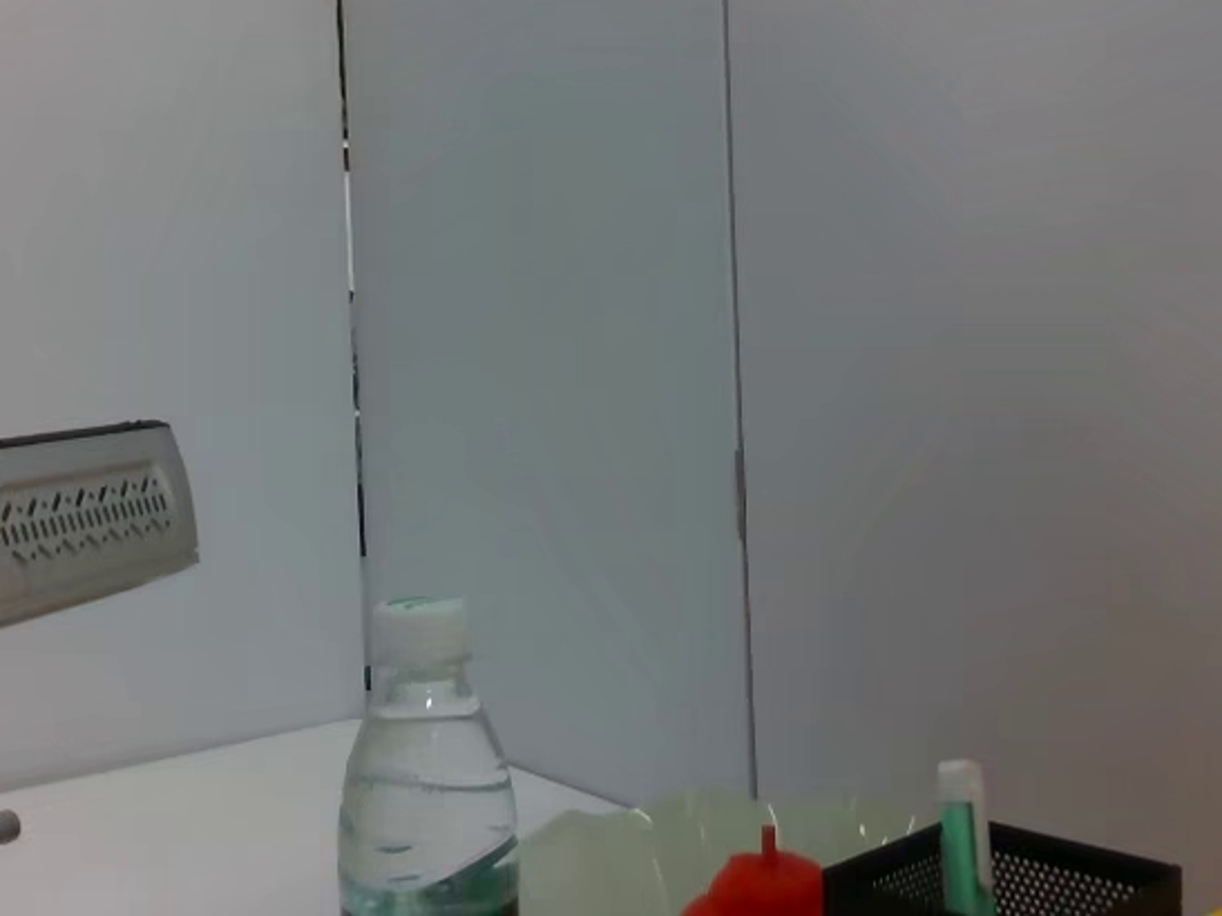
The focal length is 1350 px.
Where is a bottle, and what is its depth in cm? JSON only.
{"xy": [427, 805], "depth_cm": 44.7}
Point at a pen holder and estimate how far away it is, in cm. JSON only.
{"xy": [1048, 876], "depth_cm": 41.6}
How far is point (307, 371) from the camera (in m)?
1.02
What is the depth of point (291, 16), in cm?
101.4
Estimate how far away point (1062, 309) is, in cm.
56.0
